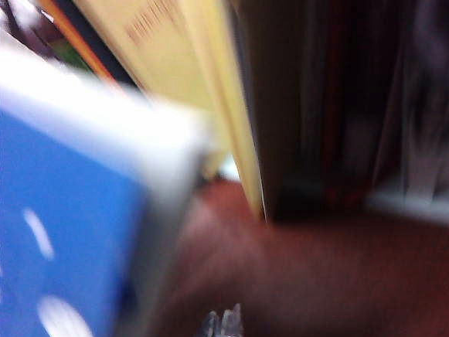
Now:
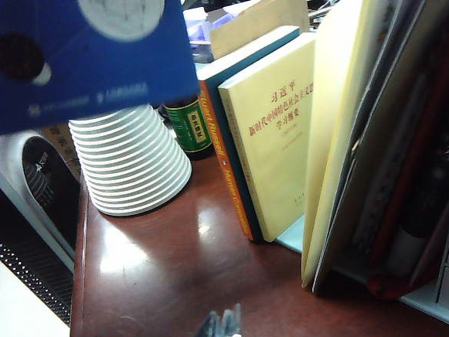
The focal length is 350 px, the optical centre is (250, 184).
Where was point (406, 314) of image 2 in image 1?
[375, 215]
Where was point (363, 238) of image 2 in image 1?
[310, 142]
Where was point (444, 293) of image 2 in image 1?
[413, 181]
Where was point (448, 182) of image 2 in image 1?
[389, 30]
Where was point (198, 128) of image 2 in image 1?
hidden
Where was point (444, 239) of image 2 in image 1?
[400, 113]
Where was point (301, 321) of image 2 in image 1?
[261, 256]
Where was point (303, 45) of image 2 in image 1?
out of view
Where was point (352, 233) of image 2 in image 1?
[296, 140]
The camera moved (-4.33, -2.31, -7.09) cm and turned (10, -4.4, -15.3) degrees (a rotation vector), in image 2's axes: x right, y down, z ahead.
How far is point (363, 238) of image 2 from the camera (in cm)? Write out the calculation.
Match in image 1: (310, 142)
Lens distortion: small
With the camera's turn undone = (310, 142) rotated by (-10, 4.4, 15.3) degrees = (339, 224)
Disparity in x = 339 - 363 = -24 px
Pixels from centre = 339 - 250 = 89 px
Depth = (focal length * move right - pixels from centre * move ahead) / disparity = (350 * (-4.33) - 89 * (-7.09)) / (-24) = (-1515.5 - (-631.01)) / (-24) = -884.49 / (-24) = 36.9 cm
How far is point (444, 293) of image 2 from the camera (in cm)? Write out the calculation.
Match in image 1: (413, 181)
Lens distortion: small
With the camera's turn undone = (413, 181) rotated by (-10, 4.4, 15.3) degrees = (438, 293)
Disparity in x = 438 - 444 = -6 px, too small to triangulate
Estimated depth ≈ 32.2 cm
